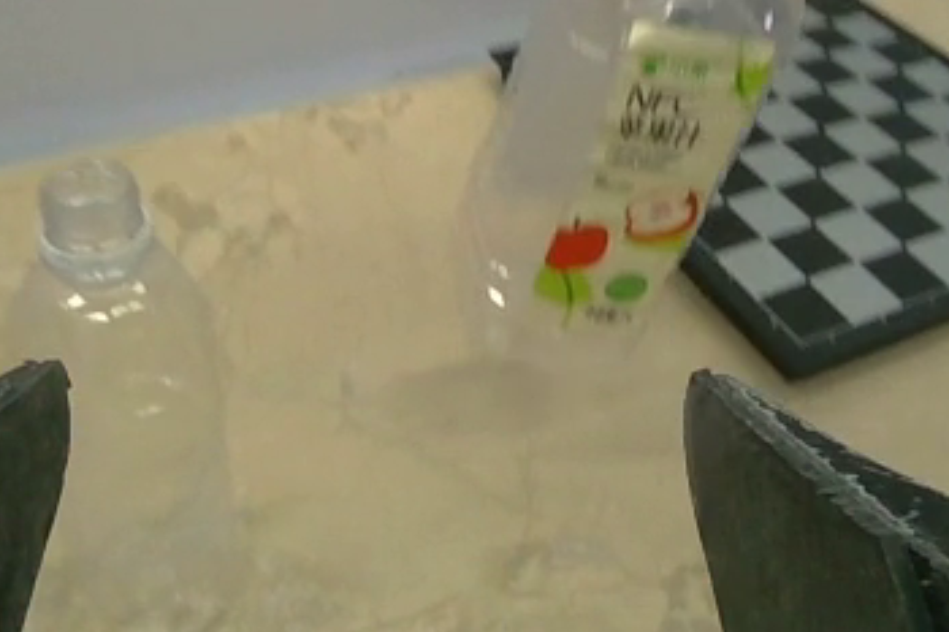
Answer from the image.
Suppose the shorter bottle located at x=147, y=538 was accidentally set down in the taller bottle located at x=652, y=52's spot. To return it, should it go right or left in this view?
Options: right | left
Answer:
left
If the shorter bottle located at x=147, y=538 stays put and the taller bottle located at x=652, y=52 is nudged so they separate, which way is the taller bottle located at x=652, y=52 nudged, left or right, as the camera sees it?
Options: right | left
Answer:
right
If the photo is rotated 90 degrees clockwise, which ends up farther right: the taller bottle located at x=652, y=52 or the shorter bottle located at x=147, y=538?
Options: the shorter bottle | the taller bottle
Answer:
the taller bottle
